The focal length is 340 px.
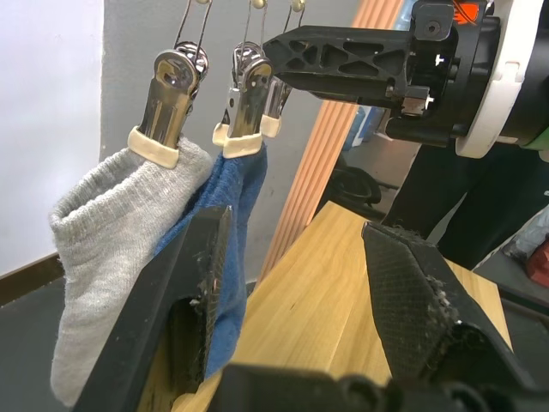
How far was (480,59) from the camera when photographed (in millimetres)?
122

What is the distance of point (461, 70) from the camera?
0.404ft

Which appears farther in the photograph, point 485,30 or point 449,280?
point 485,30

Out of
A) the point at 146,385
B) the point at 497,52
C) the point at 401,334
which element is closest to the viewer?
the point at 146,385

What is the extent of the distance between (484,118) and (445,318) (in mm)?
97

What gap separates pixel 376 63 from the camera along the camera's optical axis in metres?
0.132

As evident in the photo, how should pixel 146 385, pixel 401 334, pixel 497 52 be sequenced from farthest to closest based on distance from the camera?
pixel 497 52 > pixel 401 334 > pixel 146 385

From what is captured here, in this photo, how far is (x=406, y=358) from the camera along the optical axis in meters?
0.071

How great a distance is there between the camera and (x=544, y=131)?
0.419 feet

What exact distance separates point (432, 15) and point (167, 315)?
0.129 metres

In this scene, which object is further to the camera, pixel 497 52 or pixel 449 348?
pixel 497 52

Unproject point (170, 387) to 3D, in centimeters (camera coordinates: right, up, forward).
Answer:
(-1.9, -3.4, 6.3)

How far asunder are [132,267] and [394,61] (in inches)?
4.95

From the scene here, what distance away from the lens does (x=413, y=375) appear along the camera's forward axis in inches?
2.67

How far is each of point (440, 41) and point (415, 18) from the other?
0.012 metres

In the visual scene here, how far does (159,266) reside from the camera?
0.069m

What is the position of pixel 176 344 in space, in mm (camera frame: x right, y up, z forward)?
(-19, -26, 64)

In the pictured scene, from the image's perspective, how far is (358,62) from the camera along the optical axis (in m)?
0.134

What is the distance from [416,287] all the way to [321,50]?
0.106m

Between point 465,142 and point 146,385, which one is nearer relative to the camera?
point 146,385

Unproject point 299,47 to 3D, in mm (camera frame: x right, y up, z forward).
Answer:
(11, 69, 144)

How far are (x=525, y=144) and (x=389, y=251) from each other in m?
0.096

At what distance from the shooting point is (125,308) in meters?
0.061
